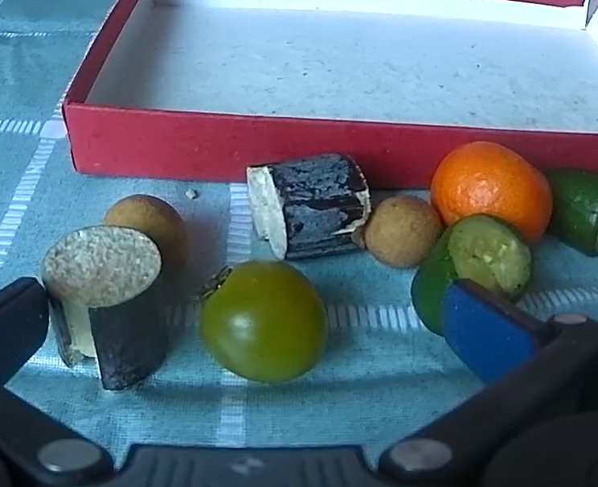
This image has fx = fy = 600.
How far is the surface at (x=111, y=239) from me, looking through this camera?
16.4 cm
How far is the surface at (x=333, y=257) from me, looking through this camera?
20.9 cm
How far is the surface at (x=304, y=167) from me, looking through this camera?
19.3 cm
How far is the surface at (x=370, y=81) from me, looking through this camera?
29.4 cm
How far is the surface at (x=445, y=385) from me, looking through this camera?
17.2 cm
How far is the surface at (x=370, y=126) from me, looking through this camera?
20.9 cm
